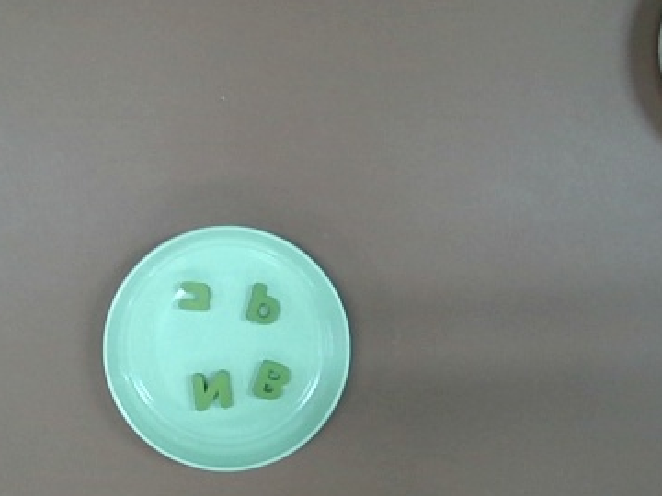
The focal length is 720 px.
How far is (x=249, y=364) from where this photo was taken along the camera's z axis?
1.946 feet

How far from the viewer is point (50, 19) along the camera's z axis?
566 mm

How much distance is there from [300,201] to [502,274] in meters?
0.186

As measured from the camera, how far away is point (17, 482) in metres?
0.563

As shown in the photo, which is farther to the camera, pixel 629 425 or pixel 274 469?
pixel 629 425

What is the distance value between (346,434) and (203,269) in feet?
0.616

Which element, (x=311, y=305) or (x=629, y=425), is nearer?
(x=311, y=305)

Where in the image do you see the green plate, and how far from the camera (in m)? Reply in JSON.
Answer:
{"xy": [136, 375], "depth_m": 0.572}

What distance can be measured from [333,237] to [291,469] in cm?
20.1

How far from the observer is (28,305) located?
1.852 feet

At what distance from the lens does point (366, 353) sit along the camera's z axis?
0.616 meters

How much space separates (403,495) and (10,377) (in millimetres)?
351

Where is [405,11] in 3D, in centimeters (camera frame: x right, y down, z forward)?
(6.1, -19.9, 62.1)

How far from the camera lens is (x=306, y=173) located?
1.987 ft

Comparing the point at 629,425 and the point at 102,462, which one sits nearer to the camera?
the point at 102,462

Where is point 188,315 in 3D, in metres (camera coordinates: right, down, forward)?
(-0.119, 0.056, 0.584)

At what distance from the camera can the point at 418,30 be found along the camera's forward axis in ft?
2.043

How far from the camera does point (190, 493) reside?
590 millimetres
